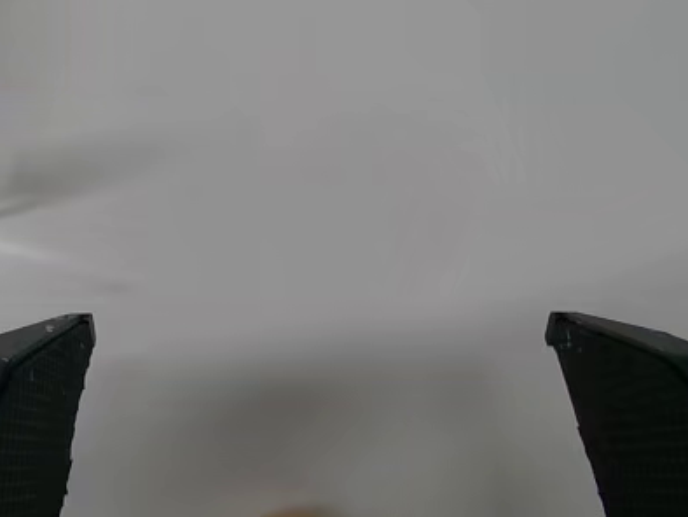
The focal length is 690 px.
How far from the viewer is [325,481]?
0.131 meters

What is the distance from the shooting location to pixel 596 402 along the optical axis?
0.096 metres

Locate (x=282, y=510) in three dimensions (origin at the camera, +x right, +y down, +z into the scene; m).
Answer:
(-0.012, 0.047, 0.127)

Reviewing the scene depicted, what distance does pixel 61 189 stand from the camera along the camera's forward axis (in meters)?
0.157

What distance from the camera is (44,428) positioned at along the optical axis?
78 mm

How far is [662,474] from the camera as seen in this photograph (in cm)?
8.1

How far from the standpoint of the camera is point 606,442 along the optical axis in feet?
0.307

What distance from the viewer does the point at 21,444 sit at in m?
0.070

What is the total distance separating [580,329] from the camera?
0.101 meters

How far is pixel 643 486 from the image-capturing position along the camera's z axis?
0.084 m
